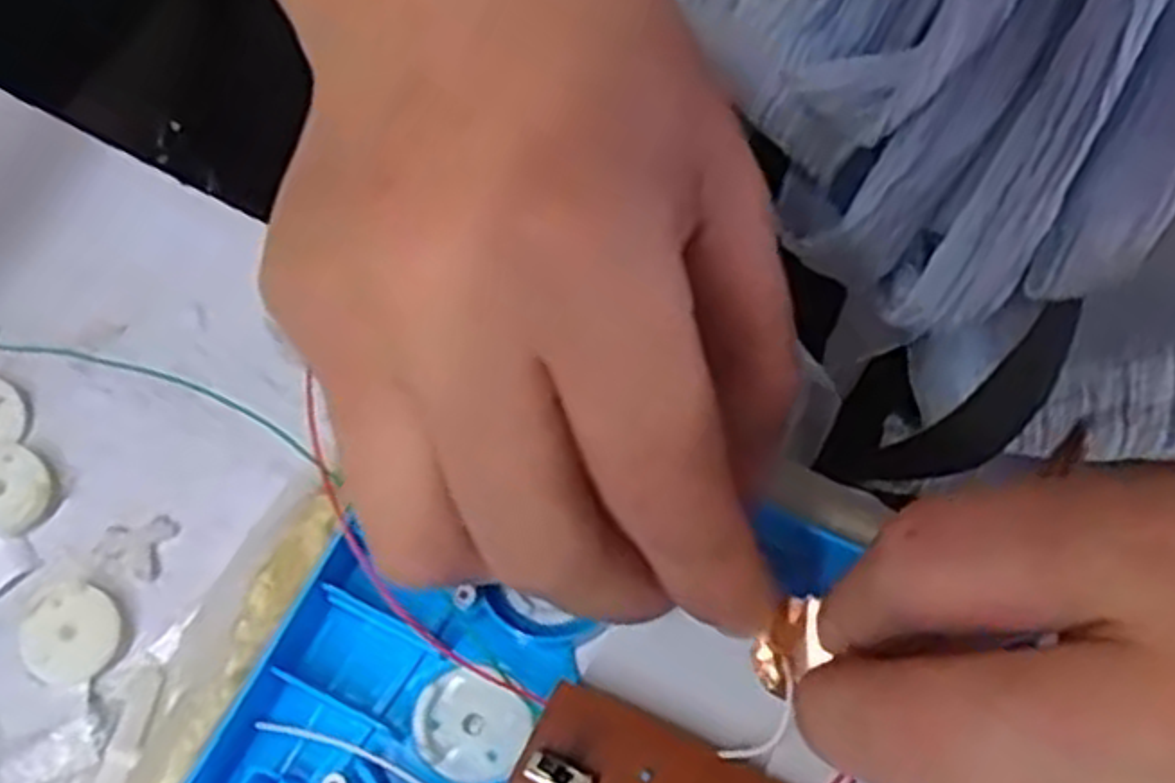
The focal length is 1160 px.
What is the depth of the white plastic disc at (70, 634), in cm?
27.1
